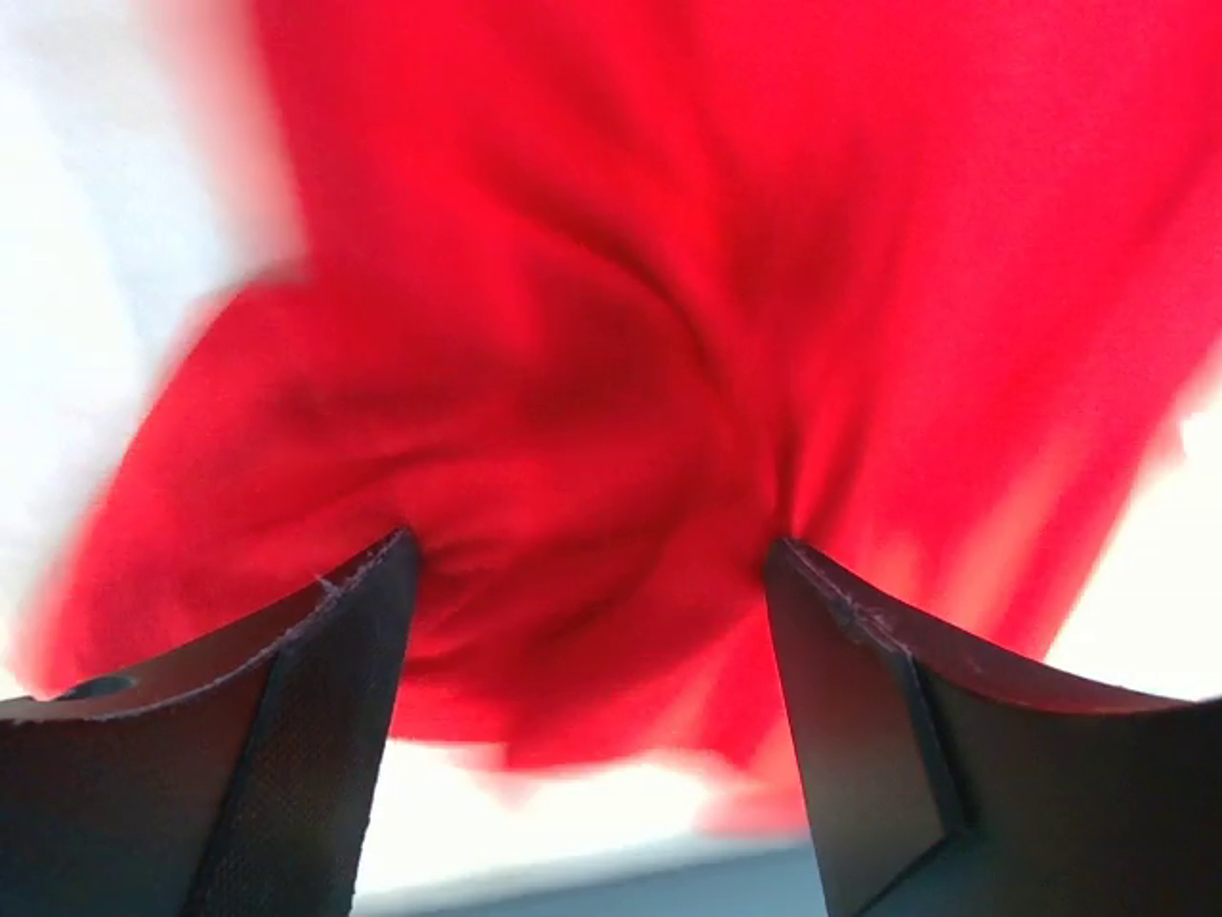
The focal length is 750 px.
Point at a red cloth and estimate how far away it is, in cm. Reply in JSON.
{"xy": [676, 285], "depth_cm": 13.2}
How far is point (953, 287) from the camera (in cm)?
13.7
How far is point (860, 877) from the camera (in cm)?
10.0
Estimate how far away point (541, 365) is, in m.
0.14
